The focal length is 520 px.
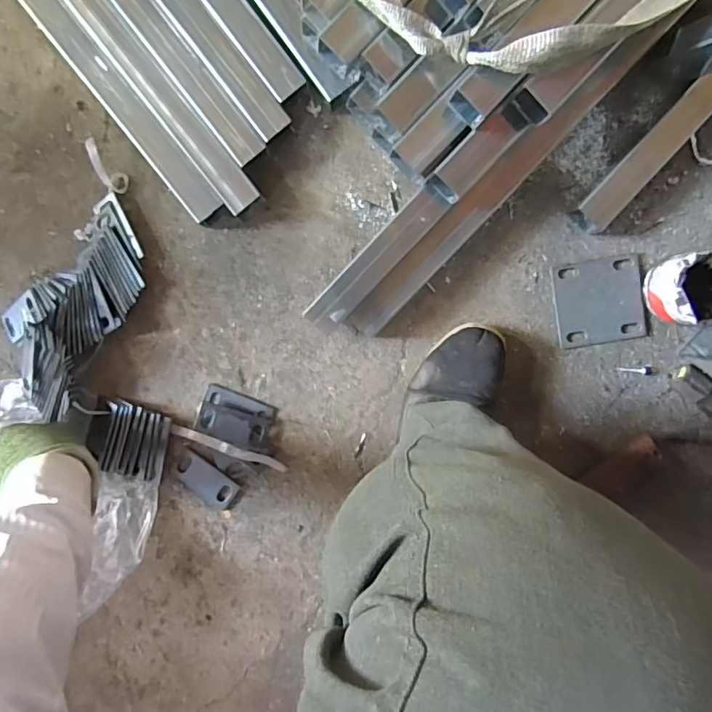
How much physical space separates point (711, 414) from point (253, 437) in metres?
0.57

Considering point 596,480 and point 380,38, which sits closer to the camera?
point 380,38

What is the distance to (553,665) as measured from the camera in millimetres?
147

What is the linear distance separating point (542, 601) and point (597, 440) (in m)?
0.56

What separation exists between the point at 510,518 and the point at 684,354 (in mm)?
596

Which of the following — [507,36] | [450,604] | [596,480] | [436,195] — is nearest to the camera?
[450,604]

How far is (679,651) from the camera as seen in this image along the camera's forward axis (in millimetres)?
148

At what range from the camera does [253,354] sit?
2.182ft

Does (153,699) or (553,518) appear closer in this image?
(553,518)

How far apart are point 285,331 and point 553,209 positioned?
36.6 centimetres

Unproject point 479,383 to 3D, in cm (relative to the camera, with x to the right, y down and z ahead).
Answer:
(14.3, 3.2, 60.5)

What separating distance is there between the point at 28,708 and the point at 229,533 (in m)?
0.38

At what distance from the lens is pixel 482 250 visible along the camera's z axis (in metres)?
0.65

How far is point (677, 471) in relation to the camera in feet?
2.18

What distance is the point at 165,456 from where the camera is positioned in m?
0.67

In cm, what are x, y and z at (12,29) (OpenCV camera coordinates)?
(-43.1, -41.0, 65.3)

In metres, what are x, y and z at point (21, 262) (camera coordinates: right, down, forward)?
(-0.426, -0.119, 0.662)

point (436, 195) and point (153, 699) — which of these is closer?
point (436, 195)

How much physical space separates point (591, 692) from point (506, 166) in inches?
21.85

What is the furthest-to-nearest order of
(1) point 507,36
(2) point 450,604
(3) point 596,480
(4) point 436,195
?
(3) point 596,480 → (4) point 436,195 → (1) point 507,36 → (2) point 450,604

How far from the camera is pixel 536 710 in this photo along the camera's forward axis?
14.3 centimetres

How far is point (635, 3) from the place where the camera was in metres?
0.50

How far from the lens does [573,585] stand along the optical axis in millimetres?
160
